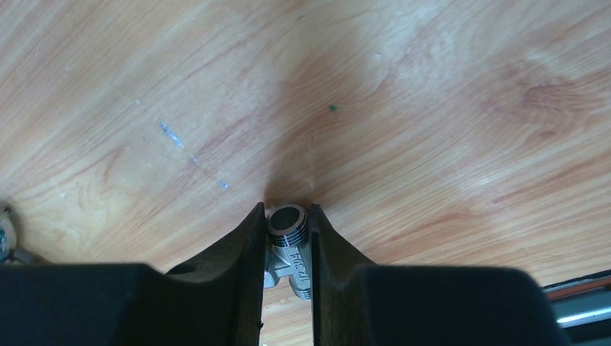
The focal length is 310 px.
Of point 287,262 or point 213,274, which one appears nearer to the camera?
point 213,274

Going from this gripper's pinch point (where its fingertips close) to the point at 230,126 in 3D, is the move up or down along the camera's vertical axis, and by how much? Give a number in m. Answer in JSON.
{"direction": "up", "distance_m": 0.038}

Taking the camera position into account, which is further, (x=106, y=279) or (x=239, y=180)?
(x=239, y=180)

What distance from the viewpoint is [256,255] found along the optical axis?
0.11 metres

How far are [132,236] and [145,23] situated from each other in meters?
0.12

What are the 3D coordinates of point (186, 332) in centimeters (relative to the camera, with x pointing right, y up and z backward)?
(-2.0, -2.8, -5.3)

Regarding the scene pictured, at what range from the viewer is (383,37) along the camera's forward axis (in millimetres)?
107

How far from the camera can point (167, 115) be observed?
13.1 cm

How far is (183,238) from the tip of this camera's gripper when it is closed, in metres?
0.07

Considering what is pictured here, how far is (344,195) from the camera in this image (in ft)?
0.48

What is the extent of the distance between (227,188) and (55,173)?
88 mm

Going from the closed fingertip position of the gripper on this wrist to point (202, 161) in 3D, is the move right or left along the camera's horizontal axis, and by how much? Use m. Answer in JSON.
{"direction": "left", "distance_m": 0.040}

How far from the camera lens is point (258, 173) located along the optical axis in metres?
0.14

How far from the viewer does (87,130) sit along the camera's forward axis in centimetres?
13.8

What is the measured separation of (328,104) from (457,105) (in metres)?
0.05

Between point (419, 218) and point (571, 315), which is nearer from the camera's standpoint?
point (419, 218)

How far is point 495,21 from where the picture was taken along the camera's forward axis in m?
0.10

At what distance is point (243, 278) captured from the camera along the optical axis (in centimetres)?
8.6

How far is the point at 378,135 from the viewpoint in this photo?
0.13m

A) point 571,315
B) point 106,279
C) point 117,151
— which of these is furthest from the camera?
point 571,315

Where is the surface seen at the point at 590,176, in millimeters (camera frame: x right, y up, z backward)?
(122, -2, -130)

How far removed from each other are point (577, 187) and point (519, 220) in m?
0.03

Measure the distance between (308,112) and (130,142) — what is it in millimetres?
83

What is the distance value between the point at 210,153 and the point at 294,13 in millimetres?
69

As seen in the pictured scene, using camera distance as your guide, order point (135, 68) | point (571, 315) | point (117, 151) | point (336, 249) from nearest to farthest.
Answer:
point (336, 249)
point (135, 68)
point (117, 151)
point (571, 315)

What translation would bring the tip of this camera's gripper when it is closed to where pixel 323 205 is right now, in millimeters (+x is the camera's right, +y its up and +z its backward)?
(16, 3, -1)

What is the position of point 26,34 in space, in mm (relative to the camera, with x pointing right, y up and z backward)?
(-105, 52, -117)
